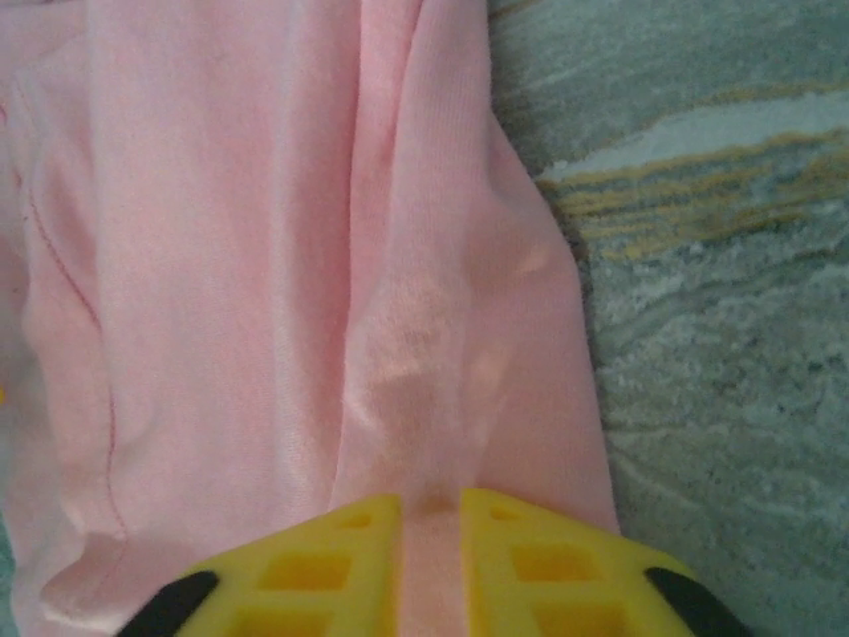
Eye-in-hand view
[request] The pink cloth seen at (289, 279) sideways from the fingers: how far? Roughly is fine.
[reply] Left 3 cm.
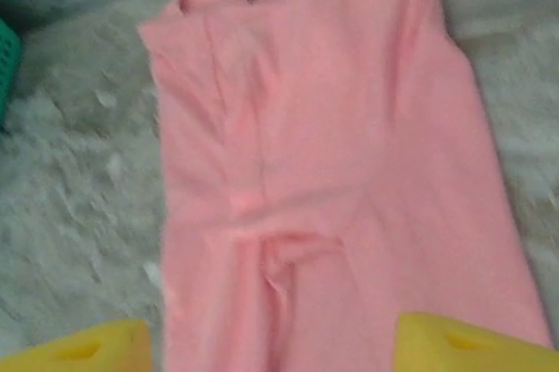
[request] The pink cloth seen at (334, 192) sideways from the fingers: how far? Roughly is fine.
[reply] Right 4 cm.
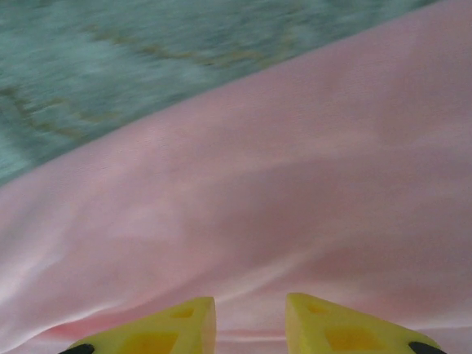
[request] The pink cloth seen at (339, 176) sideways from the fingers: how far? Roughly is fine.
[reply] Right 3 cm.
